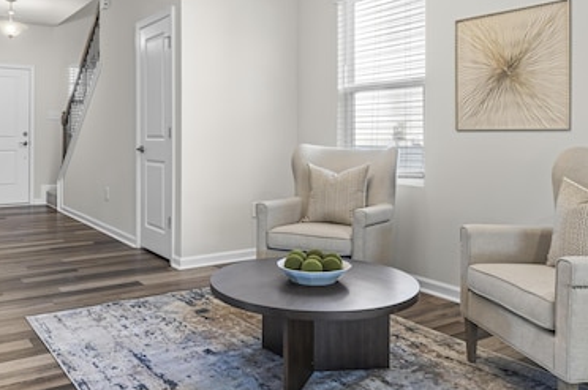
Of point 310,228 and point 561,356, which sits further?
point 310,228

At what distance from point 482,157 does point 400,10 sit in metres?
1.23

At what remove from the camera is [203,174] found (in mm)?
4556

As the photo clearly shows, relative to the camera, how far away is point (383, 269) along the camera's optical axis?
2.83 meters

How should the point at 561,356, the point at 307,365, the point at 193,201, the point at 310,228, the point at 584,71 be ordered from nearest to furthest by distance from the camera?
the point at 561,356 → the point at 307,365 → the point at 584,71 → the point at 310,228 → the point at 193,201

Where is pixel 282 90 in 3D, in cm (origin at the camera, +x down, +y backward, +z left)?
(-89, -491, 10)

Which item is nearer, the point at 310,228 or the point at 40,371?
the point at 40,371

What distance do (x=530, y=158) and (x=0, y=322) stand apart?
307 cm

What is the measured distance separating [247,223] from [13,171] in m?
4.91

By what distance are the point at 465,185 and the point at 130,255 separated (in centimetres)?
281

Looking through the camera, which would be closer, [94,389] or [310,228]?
[94,389]

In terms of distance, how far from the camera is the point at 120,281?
4084mm

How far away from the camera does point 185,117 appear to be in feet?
14.5

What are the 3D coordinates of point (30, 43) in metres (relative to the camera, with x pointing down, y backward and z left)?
(-2.20, -8.06, 3.82)

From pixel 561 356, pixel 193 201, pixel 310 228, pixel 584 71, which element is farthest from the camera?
pixel 193 201

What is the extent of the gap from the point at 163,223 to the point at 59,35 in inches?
195

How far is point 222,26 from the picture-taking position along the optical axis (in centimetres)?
453

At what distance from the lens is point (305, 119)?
16.2 feet

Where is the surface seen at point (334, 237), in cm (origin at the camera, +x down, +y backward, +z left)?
(25, -349, -23)

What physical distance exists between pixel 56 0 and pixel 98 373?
18.1ft

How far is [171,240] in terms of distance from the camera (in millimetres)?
4633

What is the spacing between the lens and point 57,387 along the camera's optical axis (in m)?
2.40

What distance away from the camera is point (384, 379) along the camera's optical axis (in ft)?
8.46
